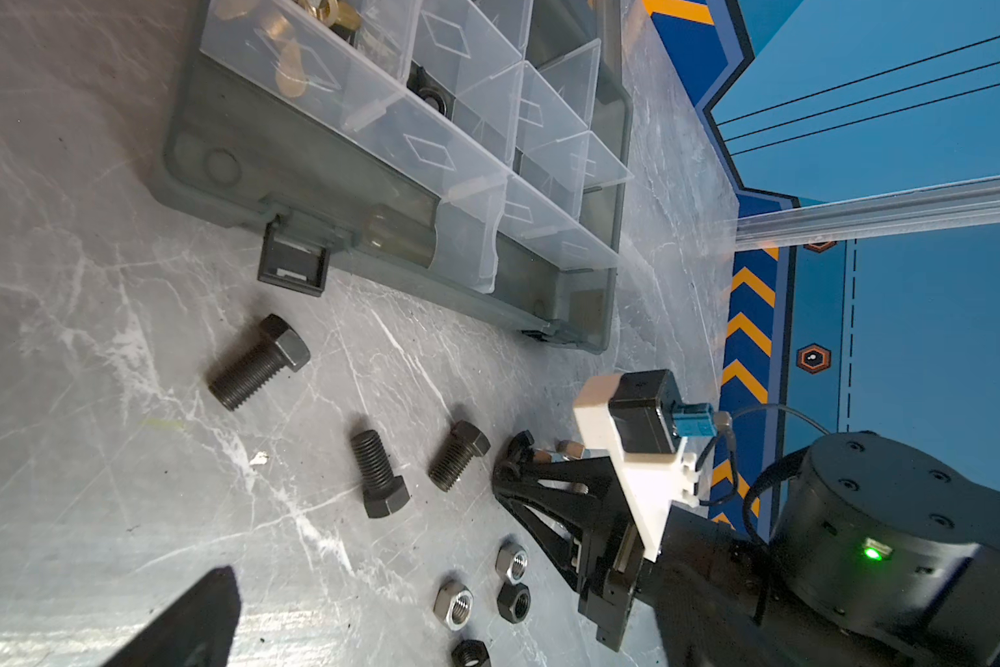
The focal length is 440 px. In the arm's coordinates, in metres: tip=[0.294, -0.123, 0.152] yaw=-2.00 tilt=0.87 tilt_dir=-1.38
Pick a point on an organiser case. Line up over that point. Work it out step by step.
Organiser case: at (220, 163)
Going straight down, the gripper lands at: (224, 464)
Offset right in the picture ≈ -0.002 m
Offset up in the picture ≈ 0.122 m
Picture right, in the arm's axes = (cos(yaw), sin(yaw)) = (cos(-2.00), sin(-2.00)) = (-0.416, -0.909)
Picture up, in the arm's axes = (-sin(yaw), cos(yaw)) = (0.909, -0.416)
Move = offset right × picture right + offset up × picture up = -0.002 × (-0.416, -0.909) + 0.122 × (0.909, -0.416) = (0.112, -0.049) m
Target = tip + move = (0.294, -0.123) + (0.112, -0.049) = (0.406, -0.172) m
Distance to move = √(0.112² + (-0.049)²) = 0.122 m
Lined up before the move (within 0.02 m)? 0.122 ≥ 0.02, so no
